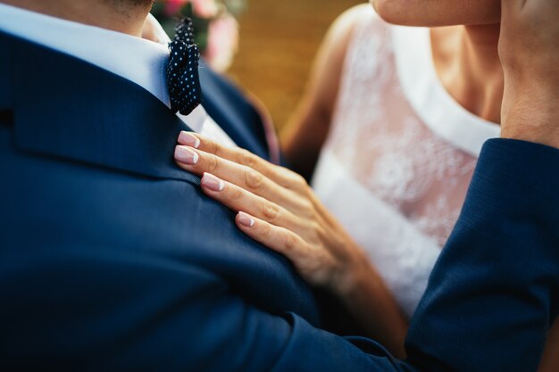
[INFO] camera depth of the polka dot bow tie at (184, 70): 56.3 centimetres
